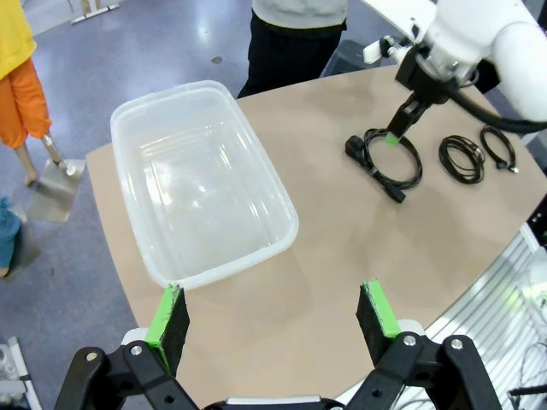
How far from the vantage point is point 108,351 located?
3.687ft

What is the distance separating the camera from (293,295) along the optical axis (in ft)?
1.583

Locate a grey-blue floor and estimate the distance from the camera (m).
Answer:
[128,43], 1.999 m

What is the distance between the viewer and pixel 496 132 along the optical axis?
0.772 metres

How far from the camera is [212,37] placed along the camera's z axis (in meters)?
2.128

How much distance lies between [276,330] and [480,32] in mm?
507

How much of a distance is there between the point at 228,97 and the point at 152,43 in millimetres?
2062

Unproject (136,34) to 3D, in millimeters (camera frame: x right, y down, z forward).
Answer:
(-1105, -1430, 2059)

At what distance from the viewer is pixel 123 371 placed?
91 millimetres

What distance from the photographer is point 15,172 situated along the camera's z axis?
140.5 cm

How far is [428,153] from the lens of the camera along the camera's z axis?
2.215 feet

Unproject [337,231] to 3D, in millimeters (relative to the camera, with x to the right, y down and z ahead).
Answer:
(115, 37, 545)

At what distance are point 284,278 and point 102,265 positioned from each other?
114.6cm

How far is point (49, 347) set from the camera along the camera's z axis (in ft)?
3.498

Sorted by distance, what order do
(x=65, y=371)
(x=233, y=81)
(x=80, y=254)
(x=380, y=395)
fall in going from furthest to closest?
(x=233, y=81) → (x=80, y=254) → (x=65, y=371) → (x=380, y=395)

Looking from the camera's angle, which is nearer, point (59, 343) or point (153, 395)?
point (153, 395)

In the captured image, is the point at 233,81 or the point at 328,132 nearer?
the point at 328,132

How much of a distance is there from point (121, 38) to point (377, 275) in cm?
255.6
